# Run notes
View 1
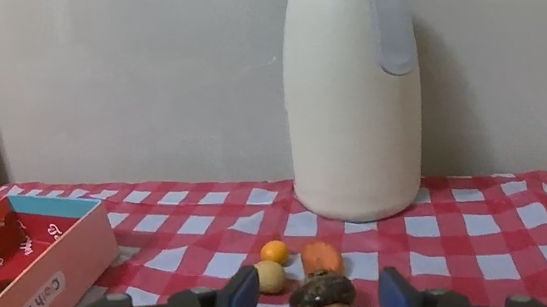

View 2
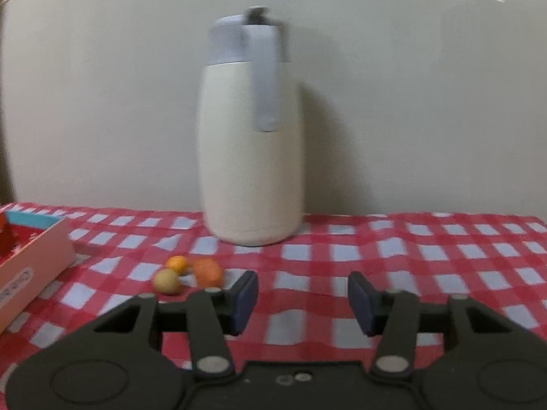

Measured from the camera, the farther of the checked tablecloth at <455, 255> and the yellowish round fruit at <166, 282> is the checked tablecloth.
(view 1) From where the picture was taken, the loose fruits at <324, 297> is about 0.222 m away.
